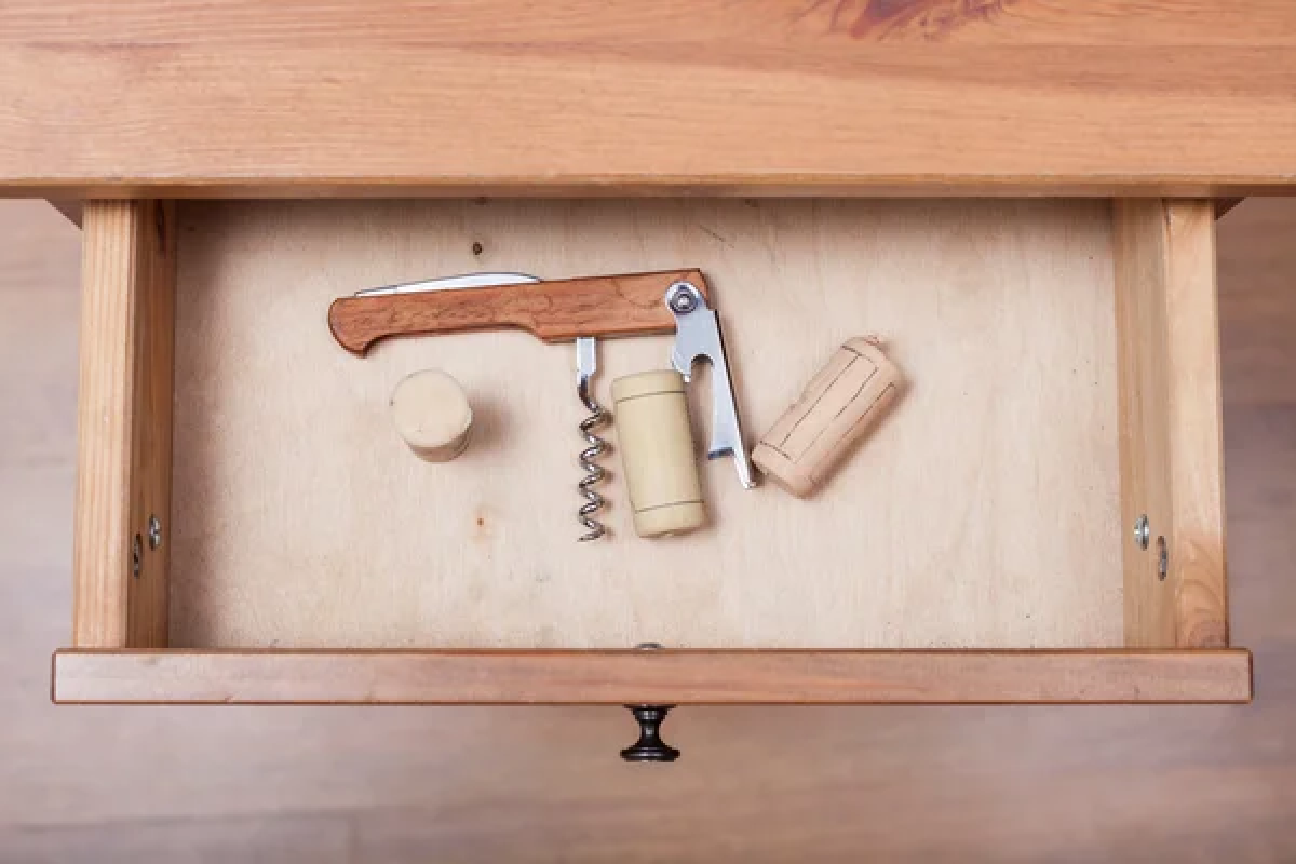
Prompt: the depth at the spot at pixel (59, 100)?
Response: 26.8 in

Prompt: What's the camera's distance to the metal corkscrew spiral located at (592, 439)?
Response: 30.0 in

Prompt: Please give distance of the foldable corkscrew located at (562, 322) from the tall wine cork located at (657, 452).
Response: 1.9 in

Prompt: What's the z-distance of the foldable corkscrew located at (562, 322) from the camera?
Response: 29.9 in

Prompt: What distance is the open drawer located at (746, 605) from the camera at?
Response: 29.8 in

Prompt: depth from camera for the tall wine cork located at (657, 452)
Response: 29.0 in

